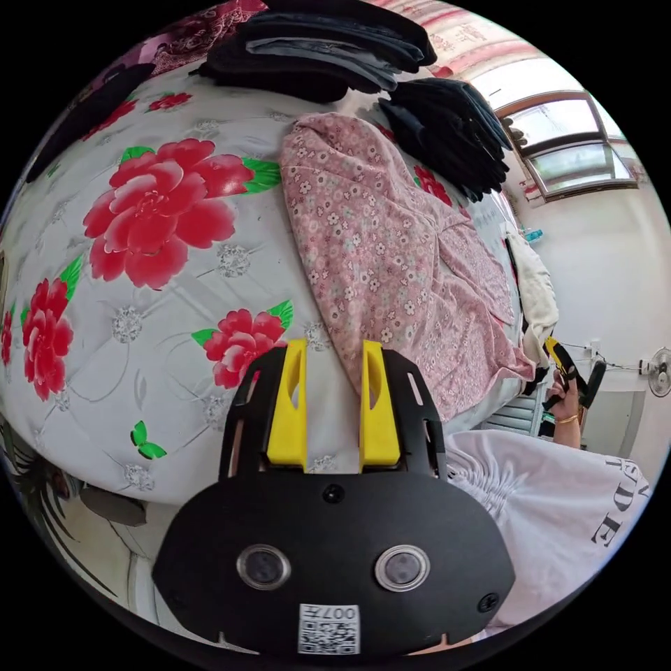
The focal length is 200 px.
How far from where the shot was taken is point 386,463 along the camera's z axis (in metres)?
0.06

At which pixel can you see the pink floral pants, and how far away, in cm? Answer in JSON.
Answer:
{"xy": [390, 273], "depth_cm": 23.1}

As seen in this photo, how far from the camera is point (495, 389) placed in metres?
0.47

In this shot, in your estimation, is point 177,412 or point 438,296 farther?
point 438,296

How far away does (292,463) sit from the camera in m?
0.06

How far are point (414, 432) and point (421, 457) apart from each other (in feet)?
0.04

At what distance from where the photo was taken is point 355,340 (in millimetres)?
214

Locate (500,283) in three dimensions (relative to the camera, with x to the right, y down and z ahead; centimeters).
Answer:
(59.8, -21.1, 55.5)

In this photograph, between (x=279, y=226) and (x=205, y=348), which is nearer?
(x=205, y=348)

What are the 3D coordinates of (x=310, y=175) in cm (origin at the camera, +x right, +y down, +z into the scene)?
(-3.0, -18.7, 17.5)

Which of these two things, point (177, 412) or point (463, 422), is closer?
point (177, 412)

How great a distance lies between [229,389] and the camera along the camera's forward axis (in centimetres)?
16.0

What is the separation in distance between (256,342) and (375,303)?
14.2 centimetres

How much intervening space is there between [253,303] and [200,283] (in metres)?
0.06

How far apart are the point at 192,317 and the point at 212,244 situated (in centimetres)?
7.4

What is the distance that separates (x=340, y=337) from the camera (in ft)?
0.69

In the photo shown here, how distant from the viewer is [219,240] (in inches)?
6.26

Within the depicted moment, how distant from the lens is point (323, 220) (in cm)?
19.6
